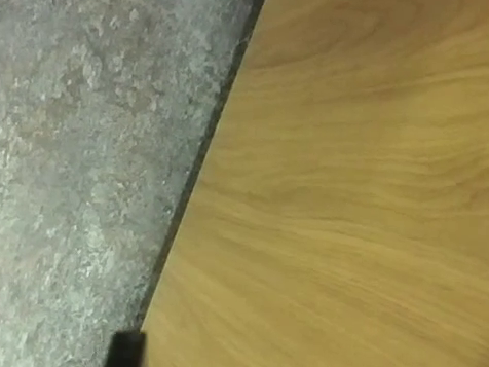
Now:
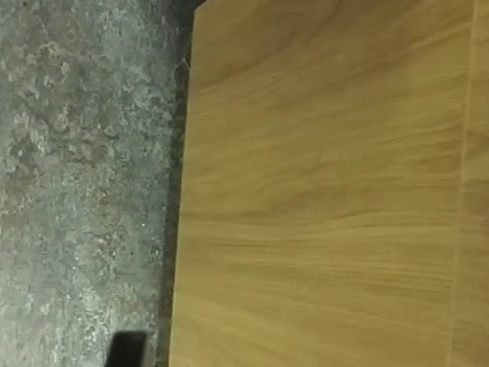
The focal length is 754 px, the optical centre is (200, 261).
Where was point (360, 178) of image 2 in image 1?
[346, 187]
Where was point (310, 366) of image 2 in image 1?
[256, 346]
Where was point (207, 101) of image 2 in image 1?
[251, 82]
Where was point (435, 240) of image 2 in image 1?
[384, 259]
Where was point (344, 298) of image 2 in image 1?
[300, 292]
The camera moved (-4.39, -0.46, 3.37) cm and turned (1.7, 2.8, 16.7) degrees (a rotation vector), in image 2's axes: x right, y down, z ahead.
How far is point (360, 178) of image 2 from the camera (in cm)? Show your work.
Match in image 1: (346, 187)
Lens distortion: small
With the camera's turn undone = (346, 187) rotated by (-1.7, -2.8, -16.7) degrees = (284, 177)
Parallax in x = 284 - 360 = -76 px
Pixels from centre = 284 - 200 = 84 px
Depth = (focal length * move right - pixels from centre * move ahead) / parallax = (754 * (-4.39) - 84 * 3.37) / (-76) = (-3310.06 - 283.08) / (-76) = -3593.14 / (-76) = 47.3 cm
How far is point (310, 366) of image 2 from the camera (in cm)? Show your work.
Match in image 1: (256, 346)
Lens distortion: small
With the camera's turn undone = (256, 346) rotated by (-1.7, -2.8, -16.7) degrees = (245, 354)
Parallax in x = 245 - 310 = -65 px
Pixels from centre = 245 - 200 = 45 px
Depth = (focal length * move right - pixels from centre * move ahead) / parallax = (754 * (-4.39) - 45 * 3.37) / (-65) = (-3310.06 - 151.65) / (-65) = -3461.71 / (-65) = 53.3 cm
